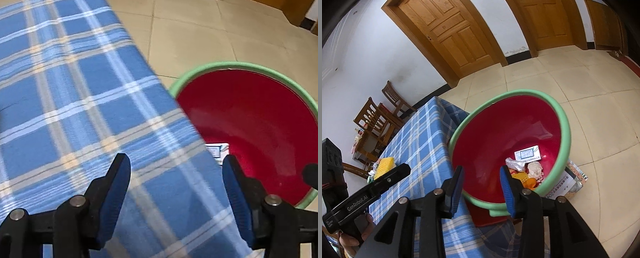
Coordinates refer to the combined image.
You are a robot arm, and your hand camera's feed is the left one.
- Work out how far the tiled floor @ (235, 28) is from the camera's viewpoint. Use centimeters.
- 134.2 centimeters
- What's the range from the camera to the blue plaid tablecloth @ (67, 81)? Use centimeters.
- 20.9 centimeters
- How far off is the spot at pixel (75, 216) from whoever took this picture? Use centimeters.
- 7.3 centimeters
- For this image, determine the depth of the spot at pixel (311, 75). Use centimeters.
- 126.7 centimeters
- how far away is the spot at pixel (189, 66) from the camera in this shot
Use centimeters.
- 105.6 centimeters
